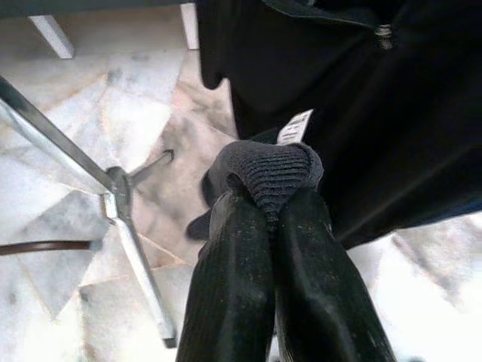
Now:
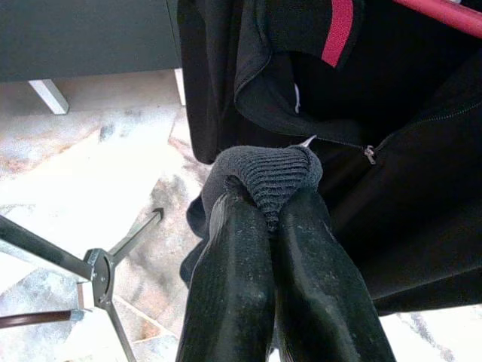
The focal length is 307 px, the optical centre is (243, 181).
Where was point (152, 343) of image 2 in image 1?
[167, 270]
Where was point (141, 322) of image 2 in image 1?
[156, 252]
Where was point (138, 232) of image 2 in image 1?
[152, 166]
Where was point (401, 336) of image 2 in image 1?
[401, 265]
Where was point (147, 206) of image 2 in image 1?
[158, 147]
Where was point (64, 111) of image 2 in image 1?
[70, 56]
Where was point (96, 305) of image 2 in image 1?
[117, 216]
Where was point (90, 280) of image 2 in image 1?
[112, 192]
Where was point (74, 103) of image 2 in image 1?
[80, 47]
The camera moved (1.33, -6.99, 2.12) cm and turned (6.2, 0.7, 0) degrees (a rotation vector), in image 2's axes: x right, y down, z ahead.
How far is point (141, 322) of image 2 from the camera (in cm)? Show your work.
Same point in image 1: (156, 252)
Lens distortion: small
With the camera's turn undone = (156, 252) rotated by (-6.2, -0.7, 0) degrees = (149, 288)
Parallax in y = 288 − 322 = -34 px
Pixels from centre = 288 − 181 = 107 px
Depth = (focal length × move down − pixels from centre × move ahead) ÷ parallax = (307 × (-6.99) − 107 × 2.12) ÷ (-34) = (-2145.93 − 226.84) ÷ (-34) = -2372.77 ÷ (-34) = 69.8 cm
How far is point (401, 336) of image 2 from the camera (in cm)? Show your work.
Same point in image 1: (401, 265)
Lens distortion: small
With the camera's turn undone = (401, 265) rotated by (-6.2, -0.7, 0) degrees = (402, 301)
Parallax in y = 301 − 336 = -35 px
Pixels from centre = 301 − 181 = 120 px
Depth = (focal length × move down − pixels from centre × move ahead) ÷ parallax = (307 × (-6.99) − 120 × 2.12) ÷ (-35) = (-2145.93 − 254.4) ÷ (-35) = -2400.33 ÷ (-35) = 68.6 cm
